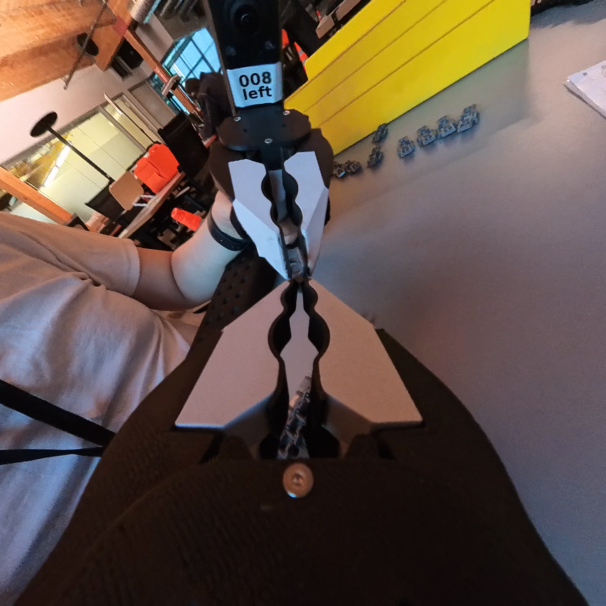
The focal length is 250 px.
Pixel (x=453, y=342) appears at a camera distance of 0.146 meters.
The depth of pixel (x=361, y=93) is 0.327 meters.
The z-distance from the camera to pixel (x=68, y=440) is 0.241 meters.
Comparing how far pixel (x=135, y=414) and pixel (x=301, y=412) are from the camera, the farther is pixel (x=301, y=412).
